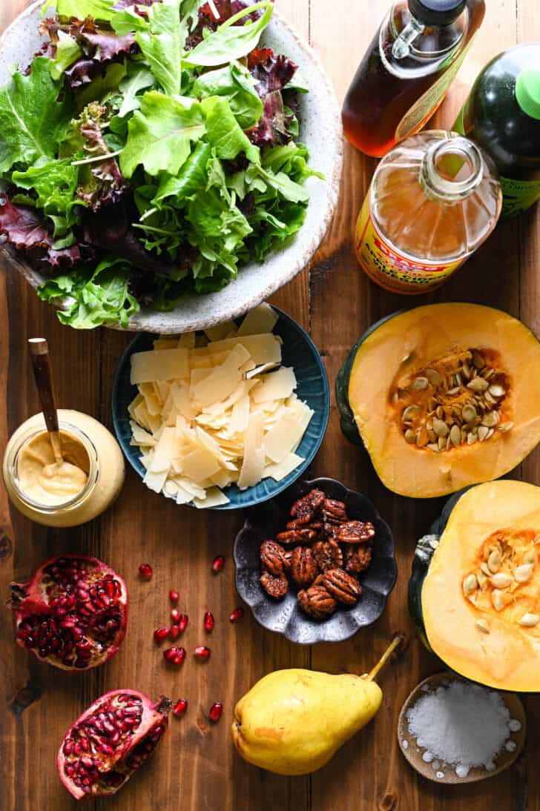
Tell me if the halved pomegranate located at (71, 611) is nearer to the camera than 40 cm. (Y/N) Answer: N
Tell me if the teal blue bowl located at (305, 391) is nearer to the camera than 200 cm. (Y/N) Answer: Y
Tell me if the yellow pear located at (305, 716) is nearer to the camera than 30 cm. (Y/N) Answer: N
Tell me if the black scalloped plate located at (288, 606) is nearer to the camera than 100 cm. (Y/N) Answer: Y
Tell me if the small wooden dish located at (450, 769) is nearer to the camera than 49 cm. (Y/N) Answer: N
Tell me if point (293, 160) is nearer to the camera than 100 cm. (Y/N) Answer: Y
